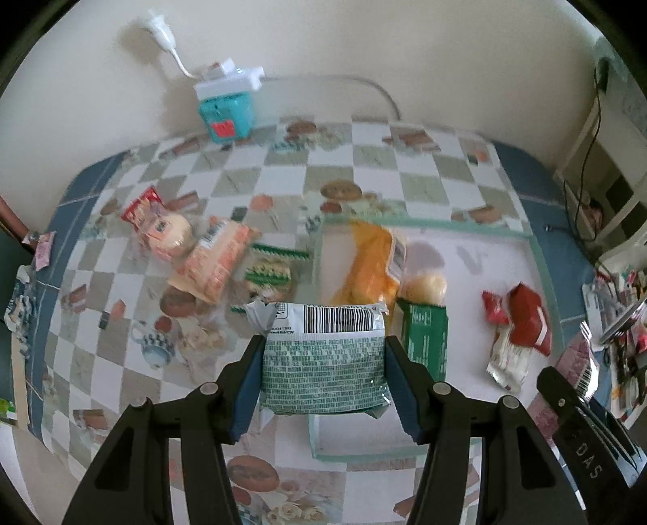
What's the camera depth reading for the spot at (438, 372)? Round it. about 7 inches
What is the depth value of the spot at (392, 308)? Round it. about 9 inches
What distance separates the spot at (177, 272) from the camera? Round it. about 9 inches
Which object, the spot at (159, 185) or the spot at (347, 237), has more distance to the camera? the spot at (159, 185)
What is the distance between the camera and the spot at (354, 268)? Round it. about 8 inches
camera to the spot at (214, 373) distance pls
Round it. about 9 inches
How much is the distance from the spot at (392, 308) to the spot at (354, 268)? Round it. about 2 inches
